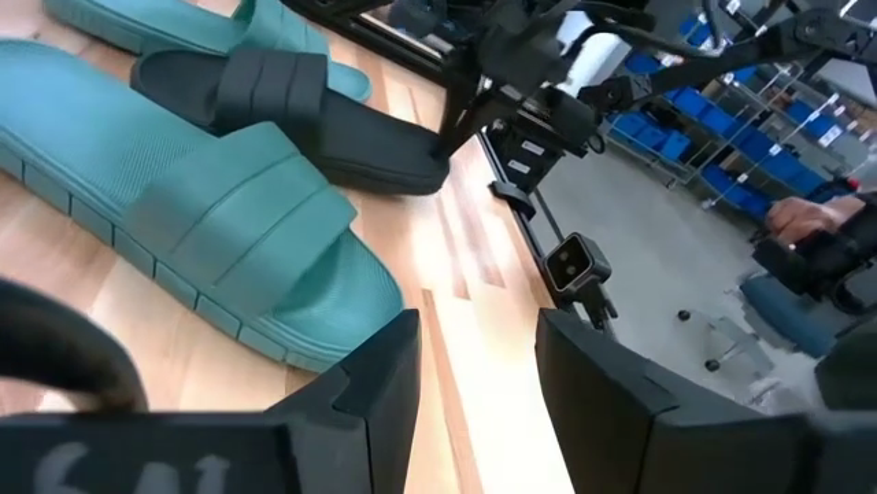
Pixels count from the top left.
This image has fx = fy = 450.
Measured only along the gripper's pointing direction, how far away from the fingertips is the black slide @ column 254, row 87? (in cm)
21.9 centimetres
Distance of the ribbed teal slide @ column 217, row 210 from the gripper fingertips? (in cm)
14.5 centimetres
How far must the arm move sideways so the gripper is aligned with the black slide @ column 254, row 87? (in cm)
13.8 centimetres to the left
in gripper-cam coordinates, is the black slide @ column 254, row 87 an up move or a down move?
up
